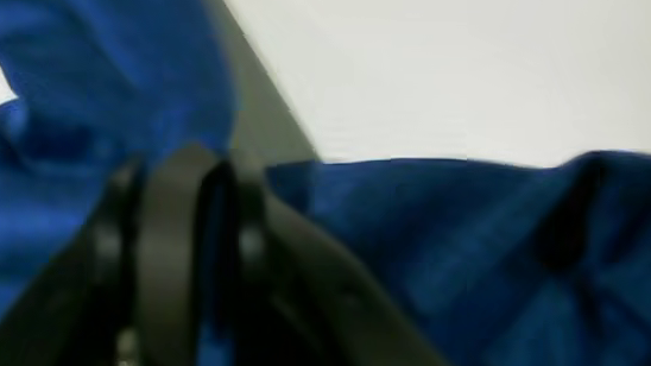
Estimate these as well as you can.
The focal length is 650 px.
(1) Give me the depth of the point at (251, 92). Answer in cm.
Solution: 21.9 cm.
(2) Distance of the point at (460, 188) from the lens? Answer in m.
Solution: 0.178 m.
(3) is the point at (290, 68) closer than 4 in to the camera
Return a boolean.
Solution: False
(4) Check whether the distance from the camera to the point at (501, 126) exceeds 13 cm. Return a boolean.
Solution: True
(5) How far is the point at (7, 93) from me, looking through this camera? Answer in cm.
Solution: 24.9 cm.
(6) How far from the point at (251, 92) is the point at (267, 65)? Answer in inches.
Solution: 0.4 in.
